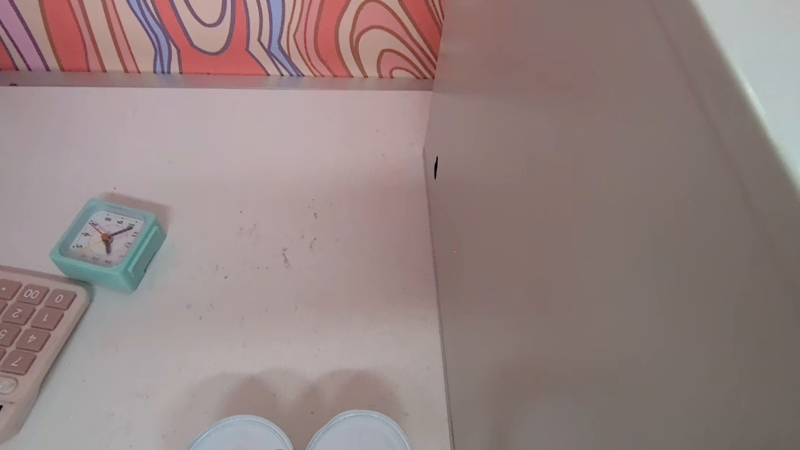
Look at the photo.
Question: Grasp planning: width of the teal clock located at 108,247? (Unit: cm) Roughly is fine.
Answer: About 7 cm.

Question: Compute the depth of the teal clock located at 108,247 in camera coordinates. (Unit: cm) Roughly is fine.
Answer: About 40 cm from the camera.

